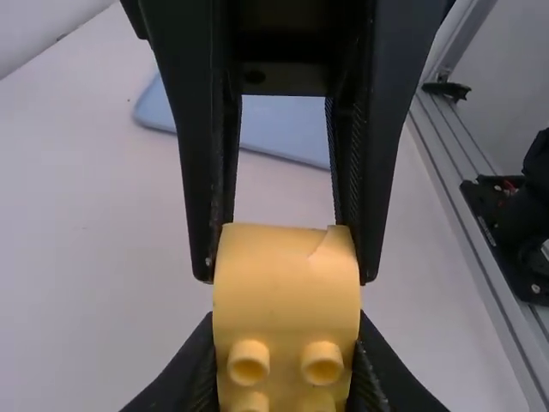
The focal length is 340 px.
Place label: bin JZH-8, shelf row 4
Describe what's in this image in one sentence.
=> A black two-finger gripper holds a yellow toy-brick-like block with round studs above a pale surface, with a flat light blue item behind it and some dark equipment at the right.
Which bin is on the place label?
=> Bin JZH-8
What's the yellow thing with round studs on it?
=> It looks like a toy building block.
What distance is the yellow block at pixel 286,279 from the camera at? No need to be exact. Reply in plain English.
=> From the viewpoint of this photo, the yellow block at pixel 286,279 is 7 cm away.
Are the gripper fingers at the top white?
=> No, they're black.
